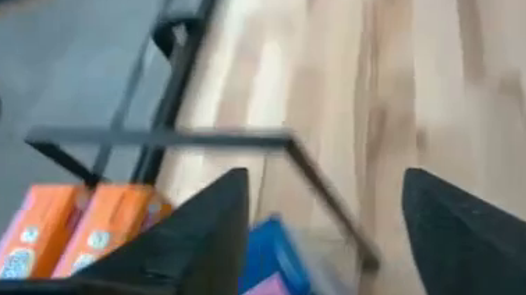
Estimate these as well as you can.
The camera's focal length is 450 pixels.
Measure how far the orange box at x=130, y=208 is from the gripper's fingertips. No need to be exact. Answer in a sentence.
The gap is 17 cm.
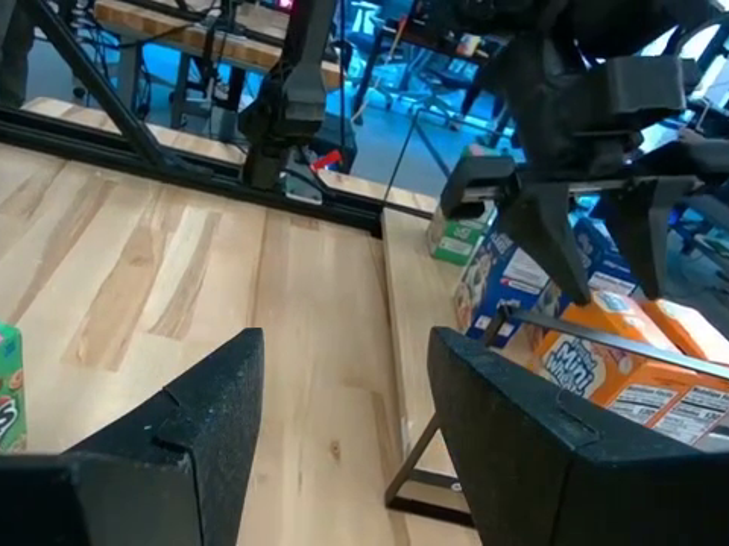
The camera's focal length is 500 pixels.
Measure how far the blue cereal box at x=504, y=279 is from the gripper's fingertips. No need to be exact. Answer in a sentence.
The gap is 35 cm.
